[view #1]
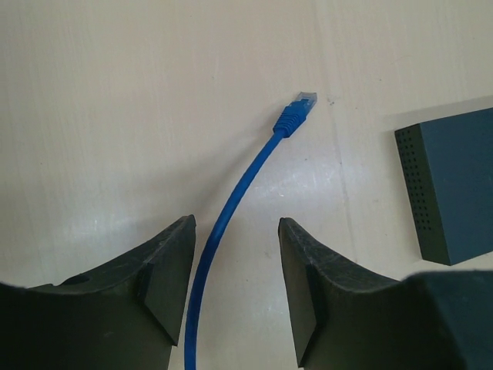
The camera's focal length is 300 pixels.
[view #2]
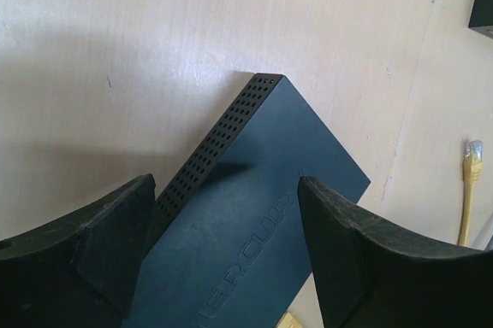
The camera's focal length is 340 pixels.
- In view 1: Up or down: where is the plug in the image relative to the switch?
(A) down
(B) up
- (B) up
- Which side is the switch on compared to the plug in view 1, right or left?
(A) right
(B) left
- (A) right
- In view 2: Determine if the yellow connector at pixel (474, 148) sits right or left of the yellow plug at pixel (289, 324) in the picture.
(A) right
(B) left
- (A) right
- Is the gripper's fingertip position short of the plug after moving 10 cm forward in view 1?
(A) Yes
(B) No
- (B) No
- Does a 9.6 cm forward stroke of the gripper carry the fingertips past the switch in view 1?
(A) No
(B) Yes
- (B) Yes
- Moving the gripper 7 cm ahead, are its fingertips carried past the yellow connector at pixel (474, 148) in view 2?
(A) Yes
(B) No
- (B) No
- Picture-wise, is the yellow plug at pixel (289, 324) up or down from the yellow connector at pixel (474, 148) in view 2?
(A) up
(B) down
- (B) down
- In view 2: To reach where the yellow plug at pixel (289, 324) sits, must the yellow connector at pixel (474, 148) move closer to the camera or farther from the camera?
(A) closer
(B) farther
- (A) closer
